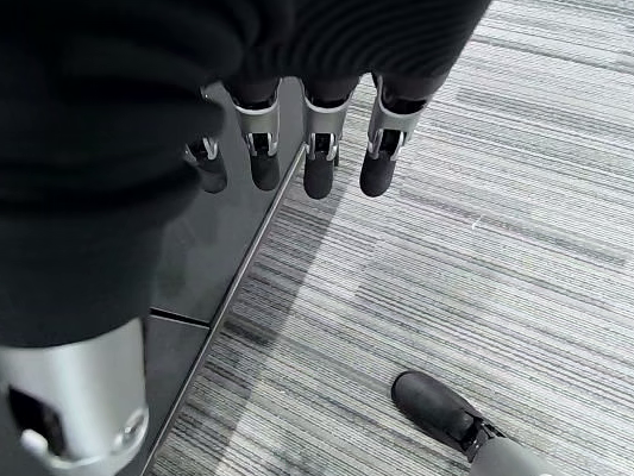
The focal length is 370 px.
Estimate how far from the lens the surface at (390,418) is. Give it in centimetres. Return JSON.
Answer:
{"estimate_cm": 51.2}
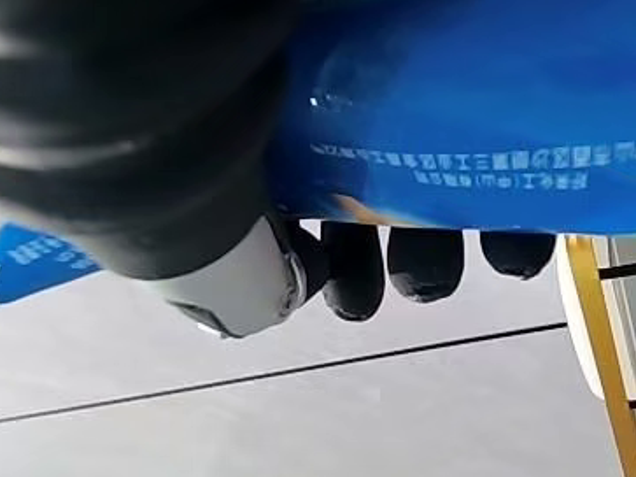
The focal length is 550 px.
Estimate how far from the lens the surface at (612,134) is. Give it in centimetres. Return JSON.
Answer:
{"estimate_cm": 6.8}
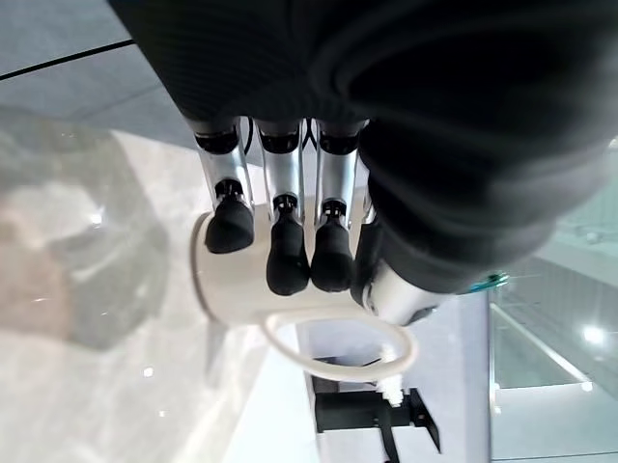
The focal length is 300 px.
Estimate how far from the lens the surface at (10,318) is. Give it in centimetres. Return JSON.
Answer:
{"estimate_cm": 7.9}
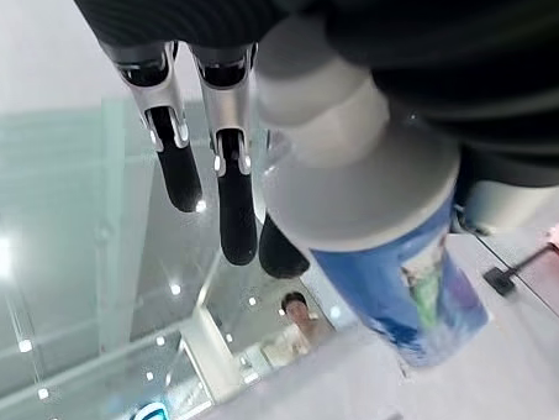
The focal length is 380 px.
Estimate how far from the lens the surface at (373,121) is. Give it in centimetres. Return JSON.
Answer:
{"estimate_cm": 6.9}
